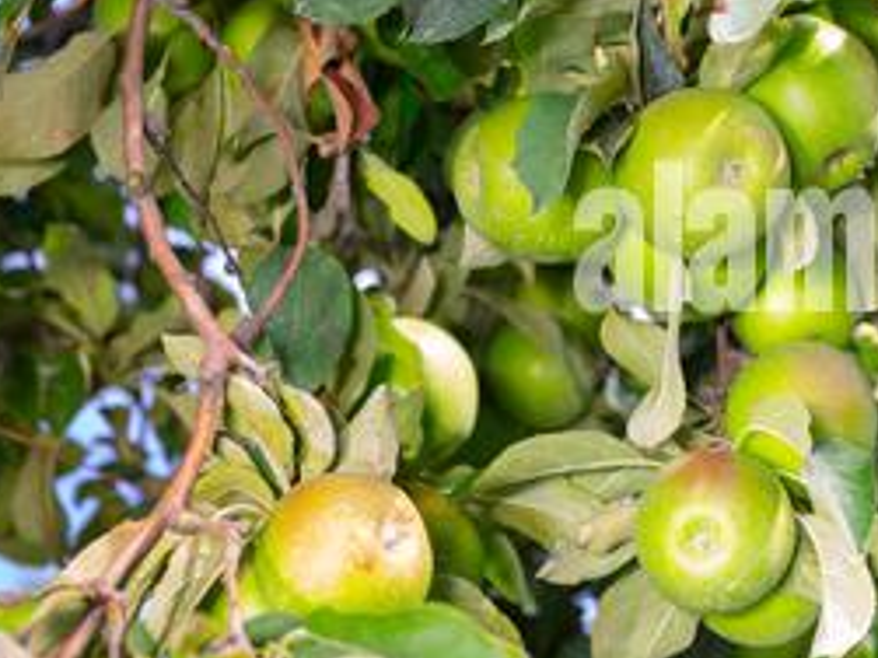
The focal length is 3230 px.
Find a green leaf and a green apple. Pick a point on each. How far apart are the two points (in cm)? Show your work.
Green leaf: pixel (435, 656), depth ≈ 107.8 cm
Green apple: pixel (823, 103), depth ≈ 131.8 cm
Gap across the image ≈ 24.0 cm
Depth gap = 131.8 − 107.8 = 24.0 cm
Straight-line distance = √(gap across the image² + depth gap²) = √(24.0² + 24.0²) = 33.9 cm
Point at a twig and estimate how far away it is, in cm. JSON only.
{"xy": [190, 302], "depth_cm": 129.3}
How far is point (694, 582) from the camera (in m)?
1.30
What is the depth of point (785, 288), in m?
1.41
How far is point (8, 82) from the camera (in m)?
1.47
